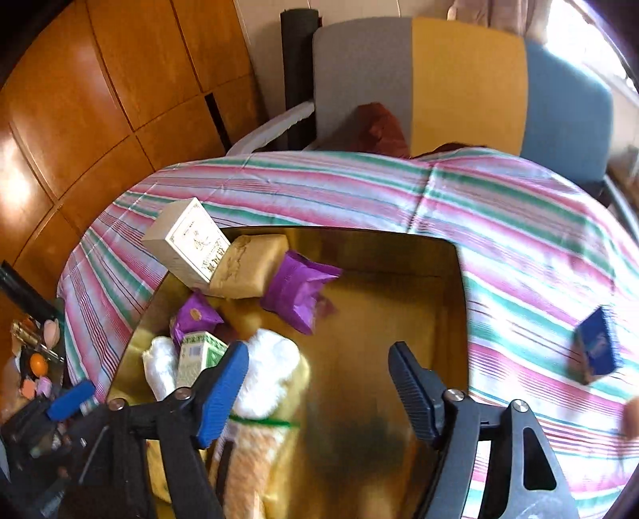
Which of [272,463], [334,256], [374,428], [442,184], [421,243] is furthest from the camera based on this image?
[442,184]

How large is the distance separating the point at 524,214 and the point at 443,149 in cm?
22.1

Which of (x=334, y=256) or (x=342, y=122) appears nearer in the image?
(x=334, y=256)

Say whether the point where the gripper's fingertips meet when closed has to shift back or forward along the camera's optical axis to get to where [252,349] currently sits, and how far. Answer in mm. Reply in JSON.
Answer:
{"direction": "forward", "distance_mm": 40}

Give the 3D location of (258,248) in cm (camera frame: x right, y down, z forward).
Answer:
(-5.5, -3.0, 22.4)

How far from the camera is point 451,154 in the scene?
13.25 inches

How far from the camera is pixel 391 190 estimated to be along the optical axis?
31.0 cm

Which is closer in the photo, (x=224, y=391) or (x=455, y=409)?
(x=455, y=409)

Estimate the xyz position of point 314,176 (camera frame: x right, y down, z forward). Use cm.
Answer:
(-0.5, -16.2, 36.2)

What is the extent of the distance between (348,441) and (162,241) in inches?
8.44

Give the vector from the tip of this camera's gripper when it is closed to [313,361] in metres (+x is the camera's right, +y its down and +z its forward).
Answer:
(-0.005, 0.031, 0.066)

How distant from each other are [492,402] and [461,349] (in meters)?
0.068

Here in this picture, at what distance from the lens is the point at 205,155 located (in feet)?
3.122

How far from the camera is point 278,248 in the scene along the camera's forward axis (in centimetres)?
22.0

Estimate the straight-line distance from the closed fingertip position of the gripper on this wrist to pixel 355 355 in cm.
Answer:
7.4

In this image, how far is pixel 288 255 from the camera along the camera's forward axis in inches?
8.43

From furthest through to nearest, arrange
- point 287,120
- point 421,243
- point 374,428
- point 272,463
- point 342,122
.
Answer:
point 342,122, point 287,120, point 421,243, point 374,428, point 272,463

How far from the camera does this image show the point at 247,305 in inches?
9.27

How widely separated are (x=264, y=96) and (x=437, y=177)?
1245 mm

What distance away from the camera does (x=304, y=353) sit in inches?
7.90

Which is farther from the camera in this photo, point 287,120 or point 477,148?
point 287,120

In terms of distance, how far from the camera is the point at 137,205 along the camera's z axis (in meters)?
0.502

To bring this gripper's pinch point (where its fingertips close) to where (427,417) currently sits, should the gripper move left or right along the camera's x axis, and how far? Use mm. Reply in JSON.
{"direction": "right", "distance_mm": 34}

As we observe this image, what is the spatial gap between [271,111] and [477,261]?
4.477 ft

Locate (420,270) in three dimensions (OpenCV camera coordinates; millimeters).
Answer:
(94, -8, 210)

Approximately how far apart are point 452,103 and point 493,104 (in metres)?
0.135

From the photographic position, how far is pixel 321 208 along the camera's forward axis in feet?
1.023
